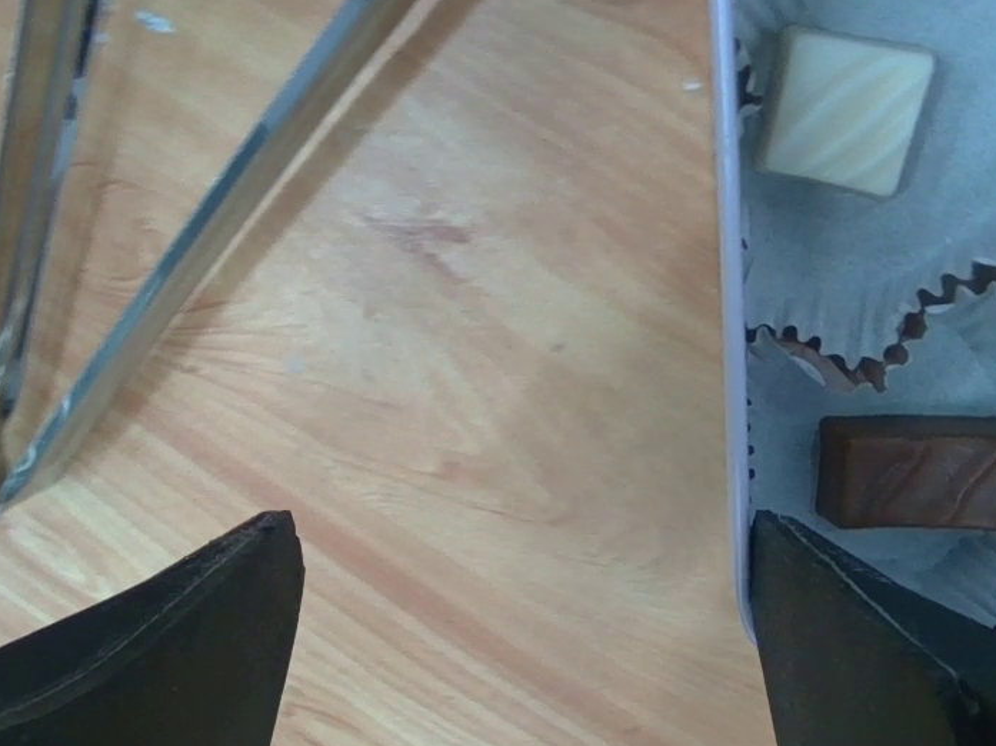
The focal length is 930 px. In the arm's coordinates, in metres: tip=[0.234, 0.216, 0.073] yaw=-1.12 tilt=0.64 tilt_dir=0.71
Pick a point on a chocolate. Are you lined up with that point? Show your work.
Chocolate: pixel (918, 470)
Where the gripper would land, going straight down: (572, 434)
Error right in the picture: about 0.068 m
Error up in the picture: about 0.003 m
Picture right, in the arm's axes = (cos(yaw), sin(yaw)) = (cos(-1.12), sin(-1.12)) = (0.436, -0.900)
Picture up, in the arm's axes = (-sin(yaw), cos(yaw)) = (0.900, 0.436)
Move = error right * picture right + error up * picture up = 0.068 * (0.436, -0.900) + 0.003 * (0.900, 0.436) = (0.032, -0.060) m
Target = tip + move = (0.234, 0.216) + (0.032, -0.060) = (0.266, 0.156) m
Distance to move = sqrt(0.032^2 + (-0.060)^2) = 0.068 m
Lined up (within 0.02 m)? 0.068 >= 0.02, so no
